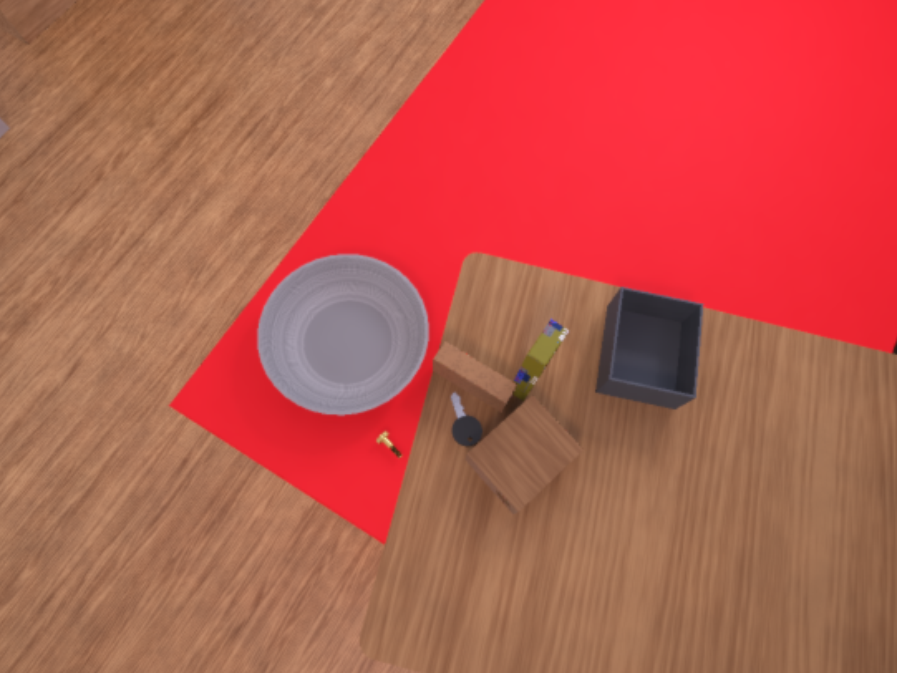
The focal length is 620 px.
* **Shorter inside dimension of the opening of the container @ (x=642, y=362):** 6.9 centimetres
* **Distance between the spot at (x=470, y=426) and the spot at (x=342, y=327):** 14.7 centimetres
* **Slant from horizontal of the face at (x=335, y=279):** 43°
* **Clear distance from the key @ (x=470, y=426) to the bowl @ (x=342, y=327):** 4.3 centimetres
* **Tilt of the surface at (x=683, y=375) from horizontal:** 89°
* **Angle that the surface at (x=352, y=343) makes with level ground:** 0°
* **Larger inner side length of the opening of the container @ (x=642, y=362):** 8.2 centimetres
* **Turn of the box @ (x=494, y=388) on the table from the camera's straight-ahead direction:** 62°
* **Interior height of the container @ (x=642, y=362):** 4.4 centimetres
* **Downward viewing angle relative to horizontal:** 71°
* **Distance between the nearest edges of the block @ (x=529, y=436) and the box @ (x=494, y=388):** 0.9 centimetres
